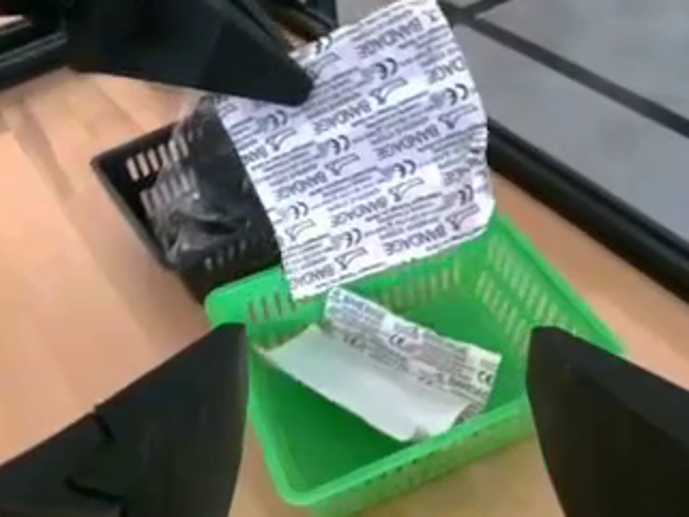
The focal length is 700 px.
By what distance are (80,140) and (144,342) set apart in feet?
0.676

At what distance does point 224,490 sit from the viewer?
93mm

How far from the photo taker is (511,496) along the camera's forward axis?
0.310 m

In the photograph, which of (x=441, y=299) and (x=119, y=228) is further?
(x=119, y=228)

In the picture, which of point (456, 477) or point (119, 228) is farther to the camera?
point (119, 228)

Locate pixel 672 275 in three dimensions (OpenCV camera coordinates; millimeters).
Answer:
(178, 9, 380)

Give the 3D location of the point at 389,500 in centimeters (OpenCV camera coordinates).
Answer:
(2.0, 10.7, 31.2)

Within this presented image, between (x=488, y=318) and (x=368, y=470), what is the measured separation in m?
0.135

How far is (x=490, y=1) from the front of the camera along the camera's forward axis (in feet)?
7.964

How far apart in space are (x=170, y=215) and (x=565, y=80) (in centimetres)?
186.7

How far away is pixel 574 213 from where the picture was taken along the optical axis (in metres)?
0.422

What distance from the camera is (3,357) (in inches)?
14.86

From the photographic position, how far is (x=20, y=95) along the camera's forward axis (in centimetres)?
56.0

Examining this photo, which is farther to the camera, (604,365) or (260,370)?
(260,370)

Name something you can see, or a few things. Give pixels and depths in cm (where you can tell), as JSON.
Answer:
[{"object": "green tray", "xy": [507, 320], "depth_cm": 36.2}, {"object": "flat white printed sachet", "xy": [372, 127]}]

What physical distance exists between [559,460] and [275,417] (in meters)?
0.256

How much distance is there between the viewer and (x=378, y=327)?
1.111 ft

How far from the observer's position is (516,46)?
2193 millimetres
